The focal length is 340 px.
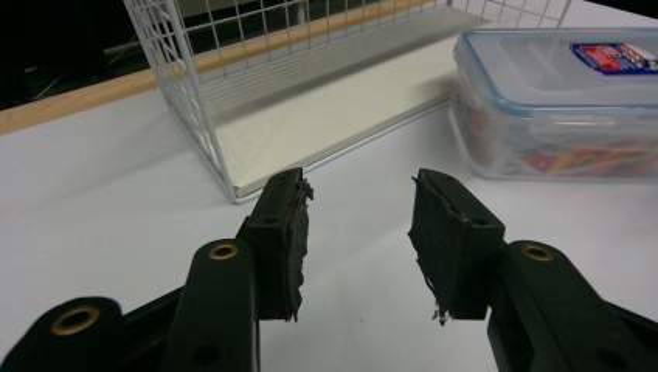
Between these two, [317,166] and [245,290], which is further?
[317,166]

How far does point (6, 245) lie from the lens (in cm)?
22.4

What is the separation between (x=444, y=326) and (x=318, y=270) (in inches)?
3.04

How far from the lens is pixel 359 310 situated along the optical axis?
0.189 metres

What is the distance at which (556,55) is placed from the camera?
0.255 metres

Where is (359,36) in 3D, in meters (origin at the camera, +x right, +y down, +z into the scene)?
(0.036, -0.181, 0.406)

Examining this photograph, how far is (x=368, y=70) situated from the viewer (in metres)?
0.349

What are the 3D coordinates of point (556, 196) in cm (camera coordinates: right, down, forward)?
(16.6, 0.7, 24.5)

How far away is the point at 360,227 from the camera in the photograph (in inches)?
8.99

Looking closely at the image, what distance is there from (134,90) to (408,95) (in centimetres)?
30.4

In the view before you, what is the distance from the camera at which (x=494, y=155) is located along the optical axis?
0.781 feet

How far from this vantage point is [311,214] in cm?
23.7

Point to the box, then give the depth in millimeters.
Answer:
(559,99), 216 millimeters

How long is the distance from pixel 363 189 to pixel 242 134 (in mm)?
112

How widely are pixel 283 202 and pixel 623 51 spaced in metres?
0.304

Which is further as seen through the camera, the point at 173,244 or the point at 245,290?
the point at 173,244

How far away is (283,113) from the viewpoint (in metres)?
0.300

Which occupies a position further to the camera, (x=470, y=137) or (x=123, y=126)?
(x=123, y=126)
